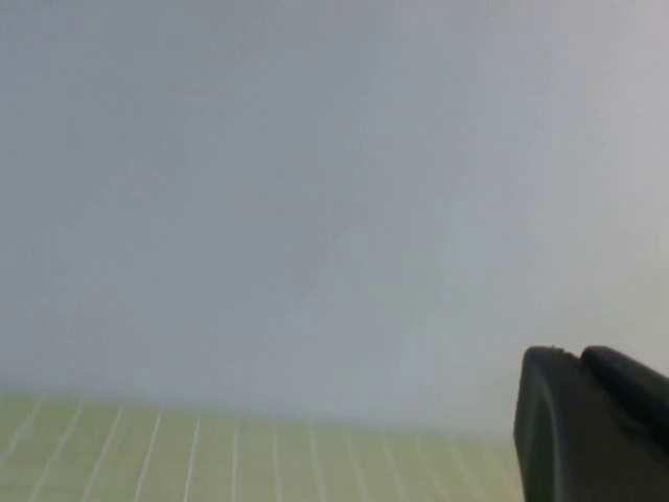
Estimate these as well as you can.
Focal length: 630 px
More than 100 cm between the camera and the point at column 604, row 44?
No

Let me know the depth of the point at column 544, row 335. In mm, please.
808 mm

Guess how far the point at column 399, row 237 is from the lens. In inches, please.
29 in

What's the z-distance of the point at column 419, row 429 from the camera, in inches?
33 in

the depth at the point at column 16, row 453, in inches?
26 in

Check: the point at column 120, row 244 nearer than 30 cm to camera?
No

